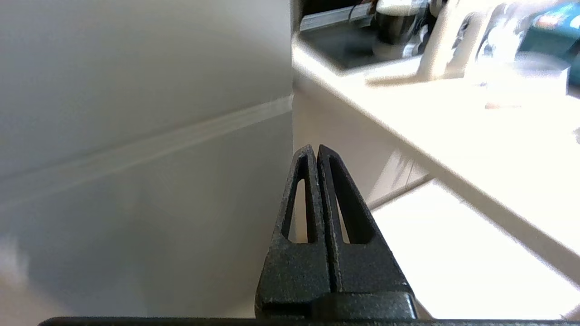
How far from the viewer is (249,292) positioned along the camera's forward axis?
3.541ft

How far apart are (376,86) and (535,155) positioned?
0.28m

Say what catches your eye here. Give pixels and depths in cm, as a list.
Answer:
- counter (453, 136): 44.2 cm

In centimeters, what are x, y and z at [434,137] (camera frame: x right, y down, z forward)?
(21.5, -4.0, 44.1)

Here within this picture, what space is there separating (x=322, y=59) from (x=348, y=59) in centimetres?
5.6

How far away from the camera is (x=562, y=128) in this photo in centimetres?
44.1

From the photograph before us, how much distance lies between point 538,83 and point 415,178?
102.5 centimetres

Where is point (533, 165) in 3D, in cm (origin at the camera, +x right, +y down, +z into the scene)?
(32.1, 0.2, 38.5)

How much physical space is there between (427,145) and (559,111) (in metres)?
0.25

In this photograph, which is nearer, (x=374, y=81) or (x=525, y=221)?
(x=525, y=221)

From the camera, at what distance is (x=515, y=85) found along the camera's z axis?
1.636 feet

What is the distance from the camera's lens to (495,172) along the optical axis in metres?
0.38

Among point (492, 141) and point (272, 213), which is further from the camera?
point (272, 213)

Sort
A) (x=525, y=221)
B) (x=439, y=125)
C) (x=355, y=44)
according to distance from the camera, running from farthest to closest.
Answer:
(x=355, y=44)
(x=439, y=125)
(x=525, y=221)

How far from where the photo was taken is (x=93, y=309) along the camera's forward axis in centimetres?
71.3

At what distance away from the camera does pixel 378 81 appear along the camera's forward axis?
58.5 centimetres

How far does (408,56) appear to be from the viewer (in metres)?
0.67

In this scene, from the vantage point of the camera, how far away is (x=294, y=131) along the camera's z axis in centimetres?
83.1
